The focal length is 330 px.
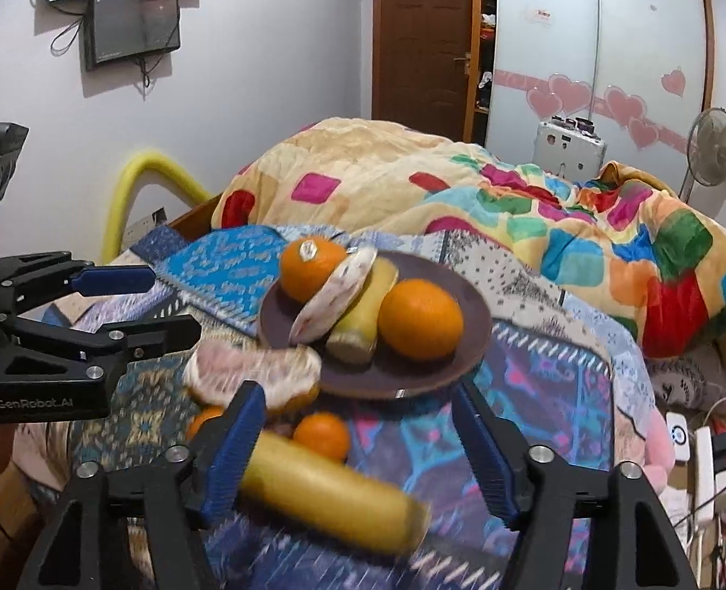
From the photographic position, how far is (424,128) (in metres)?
2.416

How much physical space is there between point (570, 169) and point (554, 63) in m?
0.710

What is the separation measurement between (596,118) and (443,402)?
2.034 metres

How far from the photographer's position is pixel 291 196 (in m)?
0.646

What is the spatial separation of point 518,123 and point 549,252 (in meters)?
1.597

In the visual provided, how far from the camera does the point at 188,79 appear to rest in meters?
1.067

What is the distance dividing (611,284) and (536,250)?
0.469 ft

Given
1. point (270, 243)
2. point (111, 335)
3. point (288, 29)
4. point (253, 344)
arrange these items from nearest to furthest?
point (111, 335) → point (253, 344) → point (270, 243) → point (288, 29)

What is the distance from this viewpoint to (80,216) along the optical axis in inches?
33.51

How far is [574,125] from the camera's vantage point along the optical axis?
1.300 metres

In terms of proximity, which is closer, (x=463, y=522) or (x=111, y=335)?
(x=111, y=335)

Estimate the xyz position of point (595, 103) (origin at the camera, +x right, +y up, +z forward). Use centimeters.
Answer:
(132.4, 110.3, 130.9)

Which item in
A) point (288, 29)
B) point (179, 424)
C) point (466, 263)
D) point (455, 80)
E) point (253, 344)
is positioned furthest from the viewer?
point (455, 80)

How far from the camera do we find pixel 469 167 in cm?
79.0

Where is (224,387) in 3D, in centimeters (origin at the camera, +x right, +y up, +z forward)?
(-9.0, -6.0, 19.8)

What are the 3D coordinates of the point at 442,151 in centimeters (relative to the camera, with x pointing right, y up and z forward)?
(22.2, 40.3, 85.4)

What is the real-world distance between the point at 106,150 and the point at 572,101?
89.41 inches

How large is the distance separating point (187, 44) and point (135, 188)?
677 mm

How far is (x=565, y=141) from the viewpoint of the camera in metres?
1.273

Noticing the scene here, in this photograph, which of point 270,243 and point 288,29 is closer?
point 270,243

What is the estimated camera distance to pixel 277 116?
1.693 metres

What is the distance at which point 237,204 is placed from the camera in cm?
72.2

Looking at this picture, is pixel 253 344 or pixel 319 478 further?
pixel 253 344
